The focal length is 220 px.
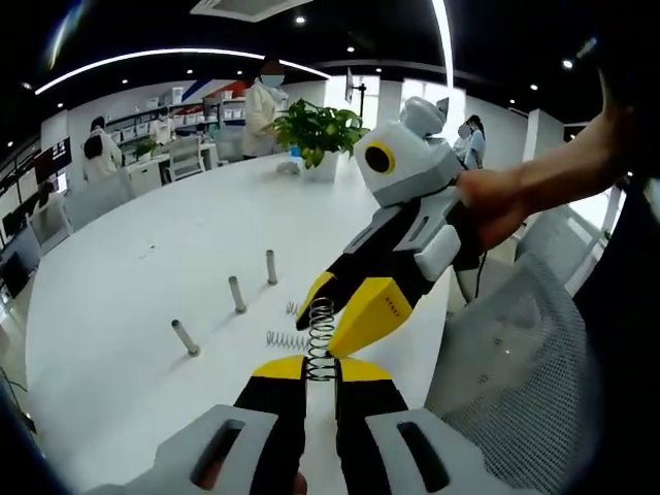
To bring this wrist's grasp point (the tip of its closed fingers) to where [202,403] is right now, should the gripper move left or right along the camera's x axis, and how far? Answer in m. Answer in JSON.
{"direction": "left", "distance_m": 0.135}

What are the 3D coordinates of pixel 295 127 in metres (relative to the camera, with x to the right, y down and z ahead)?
(-0.105, -0.470, 0.691)

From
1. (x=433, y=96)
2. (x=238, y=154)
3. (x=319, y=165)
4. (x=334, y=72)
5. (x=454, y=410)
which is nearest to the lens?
(x=454, y=410)

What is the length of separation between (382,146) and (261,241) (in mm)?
349

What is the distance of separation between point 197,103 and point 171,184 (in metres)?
5.115

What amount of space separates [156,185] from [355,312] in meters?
3.084

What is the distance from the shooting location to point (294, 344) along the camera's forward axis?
0.250 m

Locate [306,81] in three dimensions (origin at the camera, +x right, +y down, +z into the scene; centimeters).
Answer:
(-51.1, -508.7, 485.0)

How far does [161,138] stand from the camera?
113.78 inches

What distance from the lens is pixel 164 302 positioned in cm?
27.7

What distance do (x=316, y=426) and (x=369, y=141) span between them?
259 mm

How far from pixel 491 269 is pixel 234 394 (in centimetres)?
117.7

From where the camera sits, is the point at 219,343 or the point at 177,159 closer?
the point at 219,343

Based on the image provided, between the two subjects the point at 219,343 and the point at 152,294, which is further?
the point at 152,294

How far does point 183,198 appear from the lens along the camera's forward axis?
2.177ft

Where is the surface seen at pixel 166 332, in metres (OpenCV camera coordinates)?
(-0.221, 0.106, 0.233)

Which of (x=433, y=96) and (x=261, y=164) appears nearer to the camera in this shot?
(x=261, y=164)

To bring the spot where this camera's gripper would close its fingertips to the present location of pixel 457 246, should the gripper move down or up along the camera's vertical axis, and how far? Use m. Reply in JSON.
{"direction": "up", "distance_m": 0.065}

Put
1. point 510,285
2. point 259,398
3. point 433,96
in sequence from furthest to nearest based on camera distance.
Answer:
point 433,96, point 510,285, point 259,398

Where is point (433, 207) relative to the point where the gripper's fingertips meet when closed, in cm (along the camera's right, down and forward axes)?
(7.0, -9.1, 1.5)

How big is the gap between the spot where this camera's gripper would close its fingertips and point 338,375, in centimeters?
3.0

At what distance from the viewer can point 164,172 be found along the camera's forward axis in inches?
89.02

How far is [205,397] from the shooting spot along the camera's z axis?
0.575 ft

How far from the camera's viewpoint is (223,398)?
17.9 cm

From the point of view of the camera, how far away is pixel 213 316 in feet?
0.894

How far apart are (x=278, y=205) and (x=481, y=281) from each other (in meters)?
0.902

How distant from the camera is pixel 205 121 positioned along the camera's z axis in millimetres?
3713
